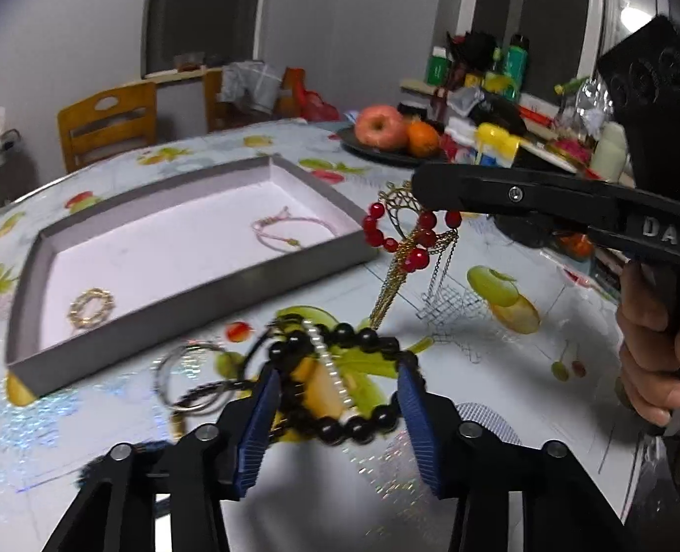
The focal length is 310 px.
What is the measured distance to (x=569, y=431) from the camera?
0.144m

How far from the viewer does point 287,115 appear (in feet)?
3.773

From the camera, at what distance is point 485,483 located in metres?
0.052

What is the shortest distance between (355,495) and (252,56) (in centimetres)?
157.2

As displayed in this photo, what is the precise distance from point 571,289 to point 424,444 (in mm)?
313

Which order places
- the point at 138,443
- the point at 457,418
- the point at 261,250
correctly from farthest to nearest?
the point at 261,250
the point at 138,443
the point at 457,418

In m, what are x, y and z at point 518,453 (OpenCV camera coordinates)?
(0.050, 0.048, 0.063)

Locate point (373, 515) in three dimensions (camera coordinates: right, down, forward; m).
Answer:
(0.016, 0.111, 0.109)

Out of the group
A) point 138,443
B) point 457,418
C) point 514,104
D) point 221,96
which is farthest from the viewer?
point 221,96

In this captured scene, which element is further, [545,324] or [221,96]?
[221,96]

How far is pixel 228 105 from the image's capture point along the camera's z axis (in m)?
1.019

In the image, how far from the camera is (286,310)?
0.681ft

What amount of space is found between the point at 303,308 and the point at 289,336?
0.040 m

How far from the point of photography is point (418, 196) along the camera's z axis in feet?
0.373

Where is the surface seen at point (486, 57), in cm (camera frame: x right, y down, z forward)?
(48.7, -75.1, 74.6)

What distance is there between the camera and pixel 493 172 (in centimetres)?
9.6

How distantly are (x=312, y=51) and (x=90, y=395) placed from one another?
1577 millimetres

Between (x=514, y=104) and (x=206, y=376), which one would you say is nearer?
(x=206, y=376)

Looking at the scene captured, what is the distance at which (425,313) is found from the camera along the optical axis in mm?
221

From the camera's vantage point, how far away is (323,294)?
22.4 centimetres

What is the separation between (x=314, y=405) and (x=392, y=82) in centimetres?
123.1

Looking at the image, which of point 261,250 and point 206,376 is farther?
point 261,250
